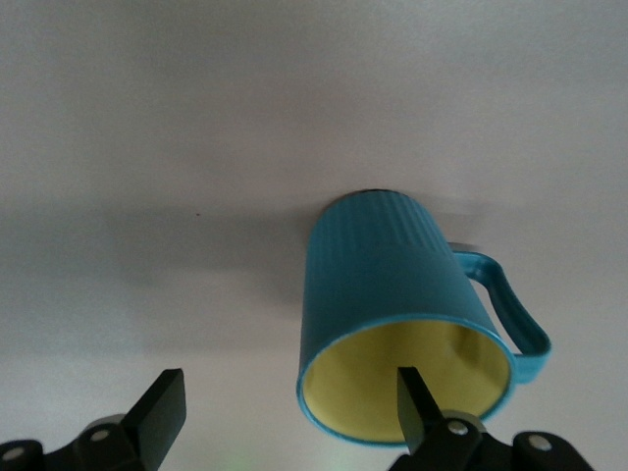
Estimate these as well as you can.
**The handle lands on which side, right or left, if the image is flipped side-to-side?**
Left.

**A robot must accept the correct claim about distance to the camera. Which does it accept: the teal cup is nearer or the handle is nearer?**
The teal cup is nearer.

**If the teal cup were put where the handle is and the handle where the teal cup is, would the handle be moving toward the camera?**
Yes.

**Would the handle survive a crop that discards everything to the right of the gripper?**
No.

